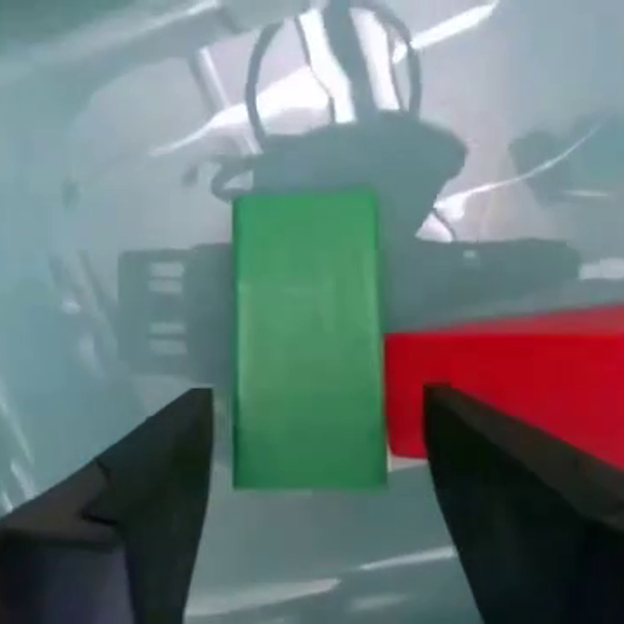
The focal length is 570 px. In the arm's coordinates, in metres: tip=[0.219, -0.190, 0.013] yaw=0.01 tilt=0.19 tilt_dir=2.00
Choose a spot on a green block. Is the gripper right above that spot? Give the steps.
Green block: pixel (305, 338)
Where the gripper would land: (316, 410)
Gap right in the image ≈ -0.003 m
Gap up in the image ≈ 0.014 m
Image right, in the arm's axes = (cos(yaw), sin(yaw)) = (cos(0.01), sin(0.01)) = (1.000, 0.010)
Image up, in the arm's axes = (-sin(yaw), cos(yaw)) = (-0.010, 1.000)
Move = gap right × image right + gap up × image up = -0.003 × (1.000, 0.010) + 0.014 × (-0.010, 1.000) = (-0.003, 0.014) m
New position = tip + move = (0.219, -0.190) + (-0.003, 0.014) = (0.216, -0.176) m
Length of the move = √((-0.003)² + 0.014²) = 0.014 m
Lined up (within 0.02 m)? 0.014 < 0.02, so yes
